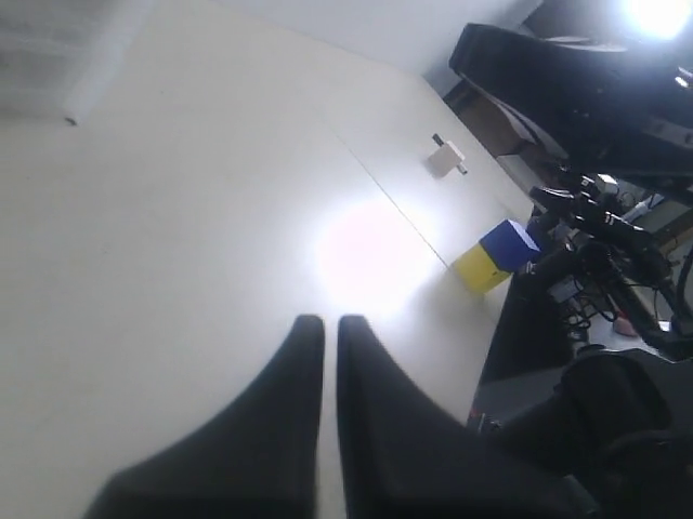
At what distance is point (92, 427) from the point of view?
0.31m

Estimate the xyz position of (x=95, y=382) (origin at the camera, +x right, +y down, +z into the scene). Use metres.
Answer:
(-0.151, 0.089, 0.327)

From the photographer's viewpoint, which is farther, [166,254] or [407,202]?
[407,202]

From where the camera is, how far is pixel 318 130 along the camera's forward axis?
35.24 inches

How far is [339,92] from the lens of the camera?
114.3cm

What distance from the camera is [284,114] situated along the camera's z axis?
2.739 ft

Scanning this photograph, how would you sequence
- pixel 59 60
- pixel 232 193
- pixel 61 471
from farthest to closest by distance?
pixel 232 193 > pixel 59 60 > pixel 61 471

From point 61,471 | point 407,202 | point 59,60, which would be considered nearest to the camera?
point 61,471

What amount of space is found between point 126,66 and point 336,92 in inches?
22.93

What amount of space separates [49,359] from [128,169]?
8.38 inches

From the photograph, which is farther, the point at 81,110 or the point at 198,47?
the point at 198,47

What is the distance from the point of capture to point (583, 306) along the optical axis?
48.13 inches

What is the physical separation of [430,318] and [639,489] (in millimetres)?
307

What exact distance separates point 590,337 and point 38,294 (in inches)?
49.28

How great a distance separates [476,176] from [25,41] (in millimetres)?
1348

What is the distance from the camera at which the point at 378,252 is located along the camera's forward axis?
2.416ft

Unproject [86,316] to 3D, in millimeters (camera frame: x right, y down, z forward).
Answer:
(-169, 53, 353)

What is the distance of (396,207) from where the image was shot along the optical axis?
3.002 feet

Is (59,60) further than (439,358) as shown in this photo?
No

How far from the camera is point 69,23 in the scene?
37.9cm

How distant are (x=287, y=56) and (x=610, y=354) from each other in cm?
79.9

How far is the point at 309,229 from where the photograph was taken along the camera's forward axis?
2.105ft

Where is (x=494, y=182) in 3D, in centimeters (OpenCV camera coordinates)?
(48.1, -17.1, 171.2)
